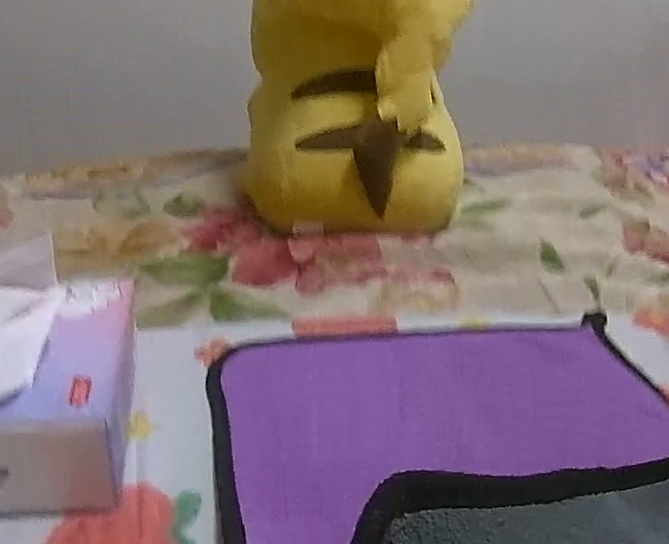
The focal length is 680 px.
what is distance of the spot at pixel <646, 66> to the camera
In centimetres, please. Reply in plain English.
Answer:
The spot at pixel <646, 66> appears at a camera distance of 179.9 cm.
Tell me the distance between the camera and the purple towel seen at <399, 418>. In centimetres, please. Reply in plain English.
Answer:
The purple towel seen at <399, 418> lies at roughly 38.1 cm from the camera.
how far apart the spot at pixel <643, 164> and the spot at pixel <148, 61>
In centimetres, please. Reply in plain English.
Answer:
In the real scene, the spot at pixel <643, 164> and the spot at pixel <148, 61> are separated by 112.2 cm, point to point.
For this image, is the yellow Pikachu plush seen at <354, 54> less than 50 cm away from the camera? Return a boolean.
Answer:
false
